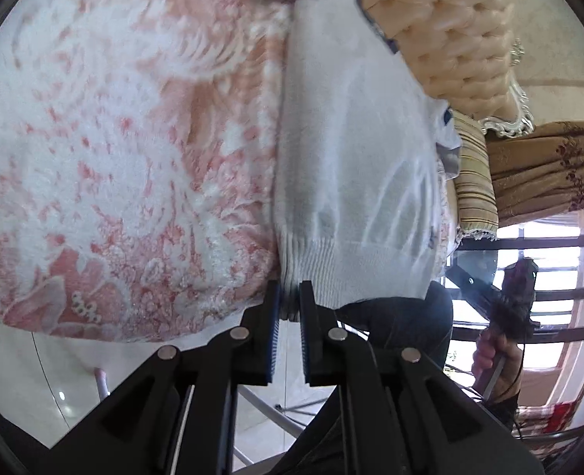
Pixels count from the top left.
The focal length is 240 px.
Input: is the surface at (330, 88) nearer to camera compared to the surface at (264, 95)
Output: nope
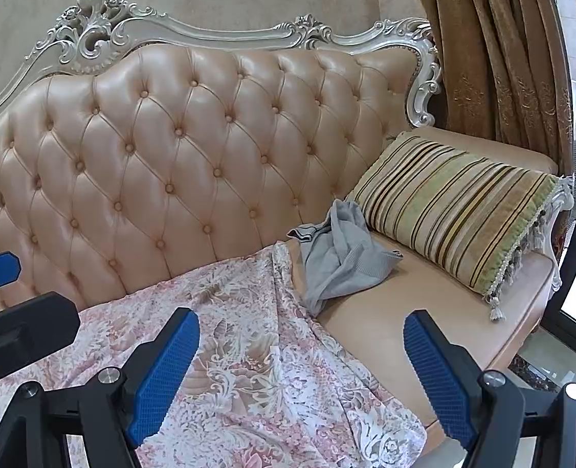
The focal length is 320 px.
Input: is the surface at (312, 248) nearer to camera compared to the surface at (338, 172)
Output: yep
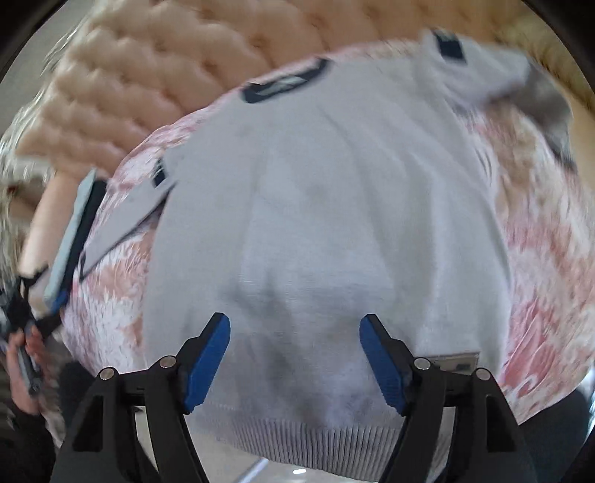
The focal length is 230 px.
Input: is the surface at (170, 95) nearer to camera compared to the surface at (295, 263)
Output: nope
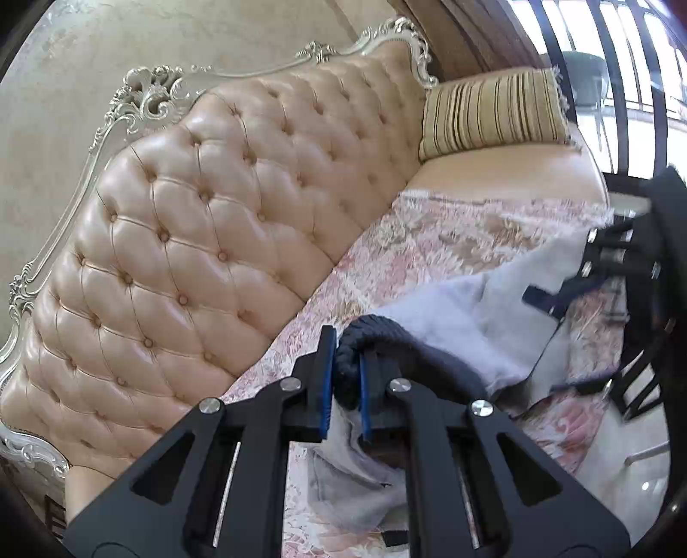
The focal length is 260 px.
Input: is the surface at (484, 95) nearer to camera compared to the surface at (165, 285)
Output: nope
